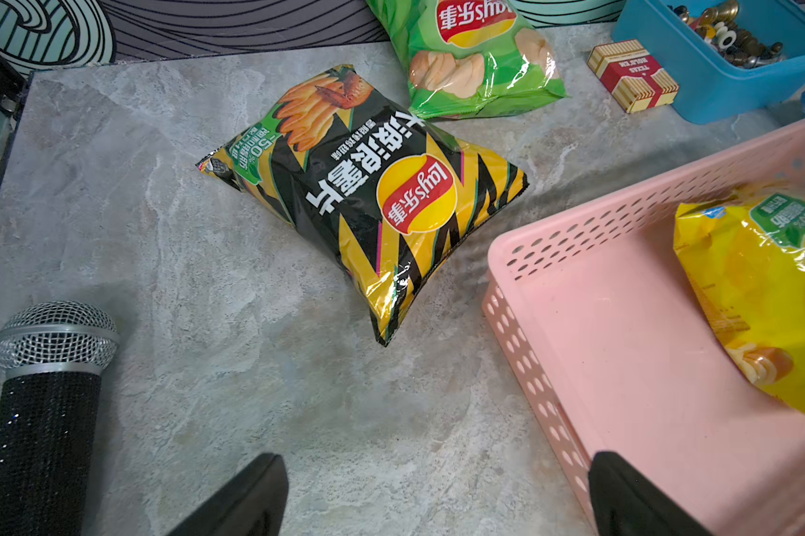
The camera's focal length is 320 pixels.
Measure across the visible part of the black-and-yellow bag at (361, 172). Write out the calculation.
Actual span ≈ 18.2 cm
Edge pixels: (283, 96), (448, 255)
Span in pixels = √((448 - 283)² + (255 - 96)²) = 229 px
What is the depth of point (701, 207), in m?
0.24
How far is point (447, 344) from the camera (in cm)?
24.9
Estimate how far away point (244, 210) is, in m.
0.28
